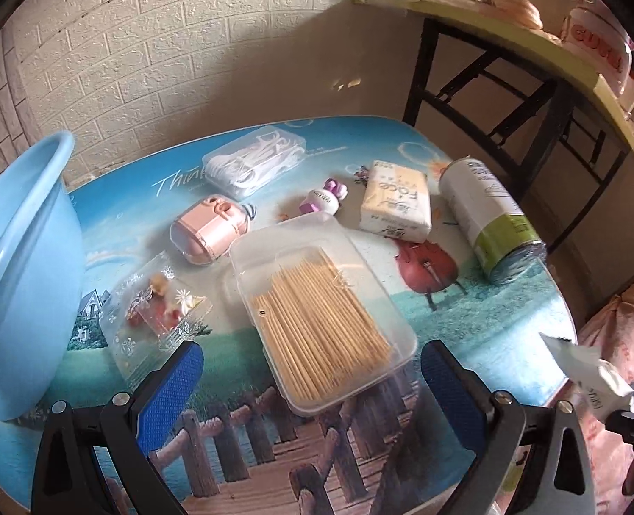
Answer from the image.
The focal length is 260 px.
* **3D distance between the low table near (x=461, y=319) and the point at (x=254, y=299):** 123 mm
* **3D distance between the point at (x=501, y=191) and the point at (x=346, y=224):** 121 mm
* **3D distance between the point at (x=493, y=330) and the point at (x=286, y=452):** 141 mm
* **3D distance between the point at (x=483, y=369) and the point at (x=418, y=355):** 45 mm
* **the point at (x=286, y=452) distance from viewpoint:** 96 mm
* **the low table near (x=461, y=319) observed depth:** 141 mm
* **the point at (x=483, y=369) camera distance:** 120 mm
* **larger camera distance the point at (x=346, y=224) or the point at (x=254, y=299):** The point at (x=346, y=224)
